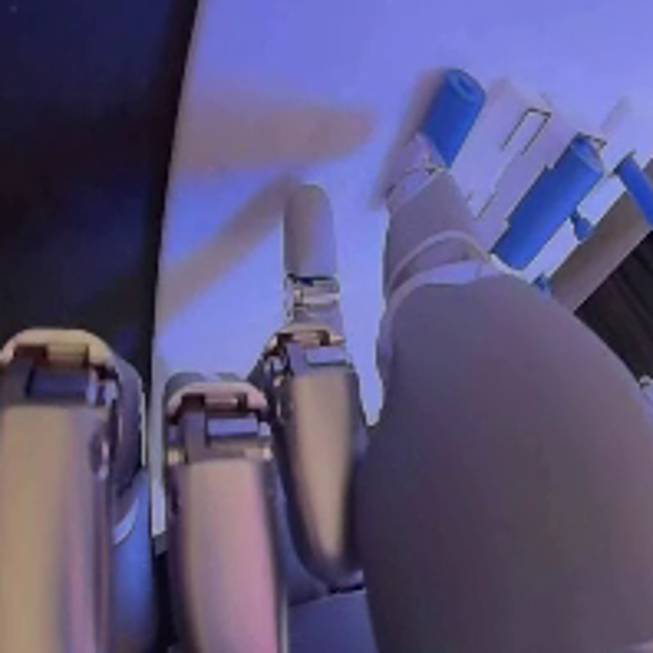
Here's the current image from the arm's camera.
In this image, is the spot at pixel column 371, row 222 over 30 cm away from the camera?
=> no
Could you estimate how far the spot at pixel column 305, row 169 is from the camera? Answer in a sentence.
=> That's 12.9 cm.
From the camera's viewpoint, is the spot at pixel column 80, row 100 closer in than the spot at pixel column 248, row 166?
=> yes
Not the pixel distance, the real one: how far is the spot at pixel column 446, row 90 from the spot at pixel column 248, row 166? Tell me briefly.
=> Approximately 6.3 cm.
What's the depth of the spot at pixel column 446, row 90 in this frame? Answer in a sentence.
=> It's roughly 12.6 cm from the lens.
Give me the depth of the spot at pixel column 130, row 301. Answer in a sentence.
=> I'd estimate 13.3 cm.
